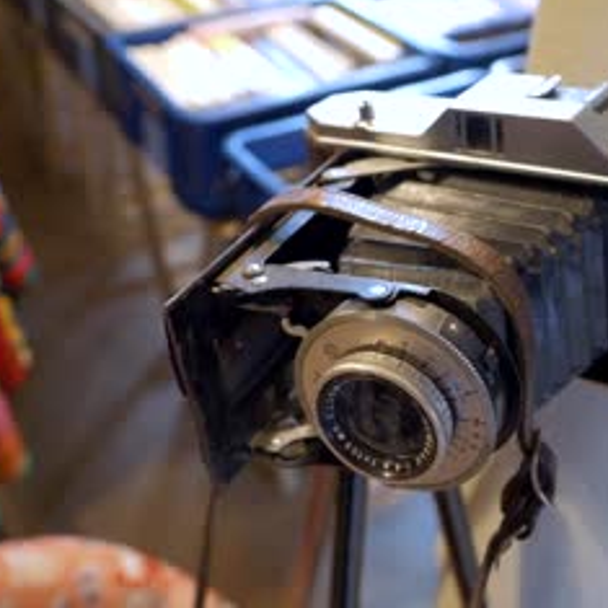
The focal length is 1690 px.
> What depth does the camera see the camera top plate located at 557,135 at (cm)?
Approximately 44.0 centimetres
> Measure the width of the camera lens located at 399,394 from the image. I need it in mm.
Approximately 53 millimetres
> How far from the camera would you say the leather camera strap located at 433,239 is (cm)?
Approximately 42.2 centimetres
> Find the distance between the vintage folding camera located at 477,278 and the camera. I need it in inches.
Approximately 16.9 inches
